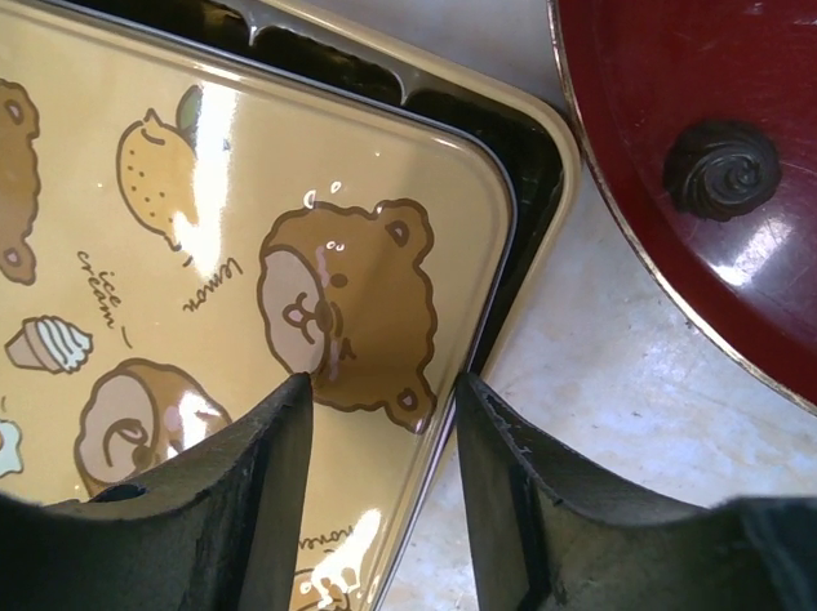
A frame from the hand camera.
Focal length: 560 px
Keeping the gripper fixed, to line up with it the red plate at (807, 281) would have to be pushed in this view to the left.
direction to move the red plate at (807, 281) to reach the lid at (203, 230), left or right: left
